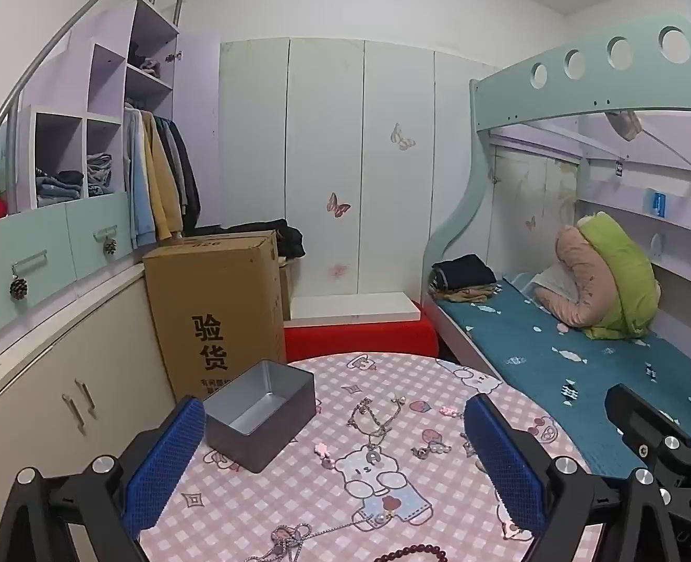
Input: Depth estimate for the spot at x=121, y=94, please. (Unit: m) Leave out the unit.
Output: 0.858
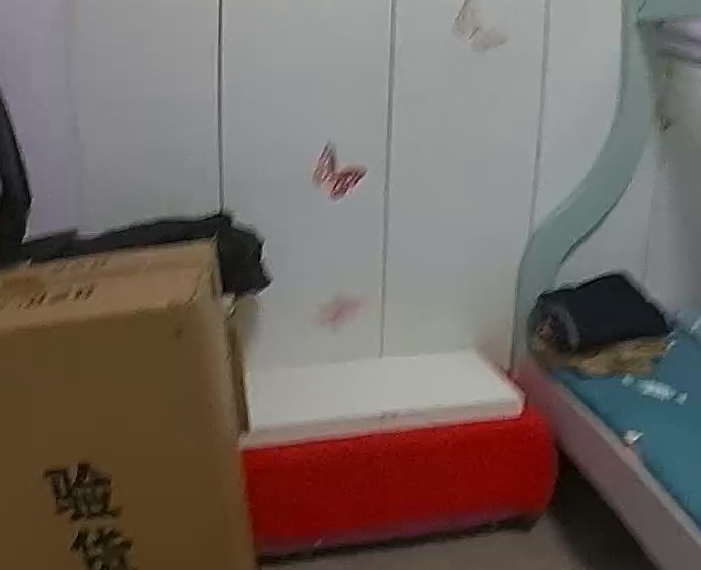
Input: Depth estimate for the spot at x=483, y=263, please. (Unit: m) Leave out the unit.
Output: 1.641
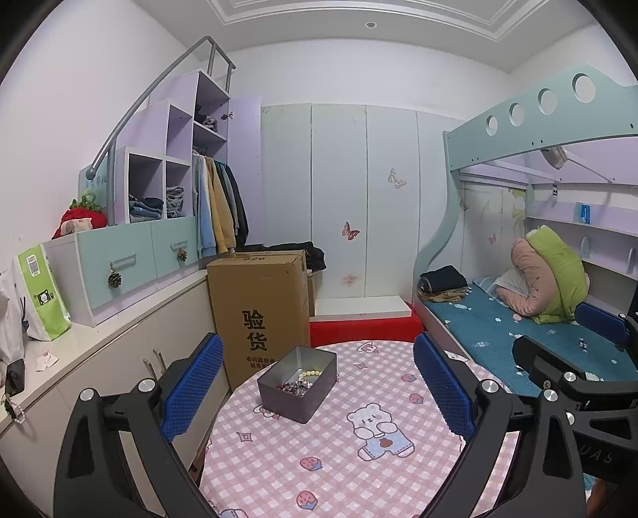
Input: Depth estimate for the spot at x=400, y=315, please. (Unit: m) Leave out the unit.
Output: 1.532
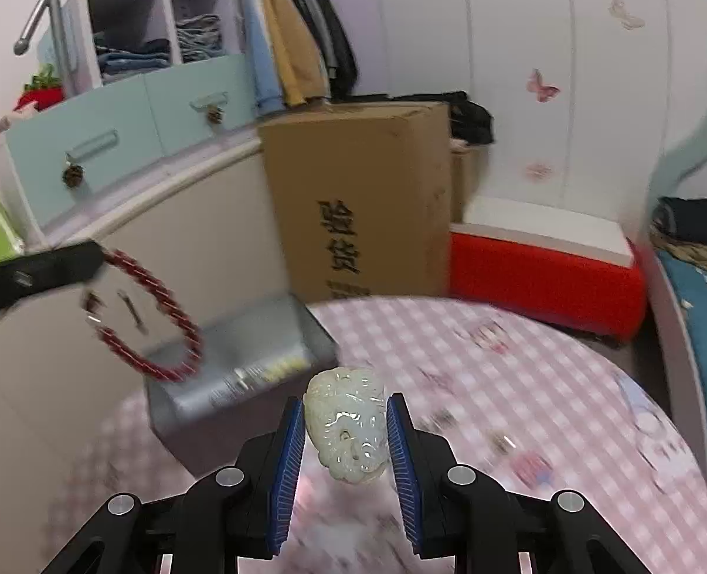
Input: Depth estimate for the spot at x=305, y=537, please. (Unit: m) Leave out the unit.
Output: 0.194
